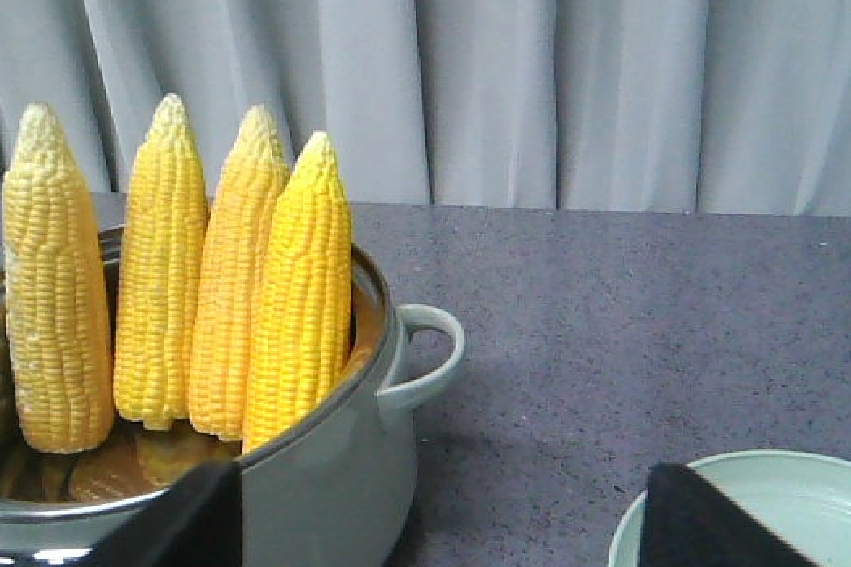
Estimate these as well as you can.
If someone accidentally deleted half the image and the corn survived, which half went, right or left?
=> right
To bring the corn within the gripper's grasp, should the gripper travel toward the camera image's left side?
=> yes
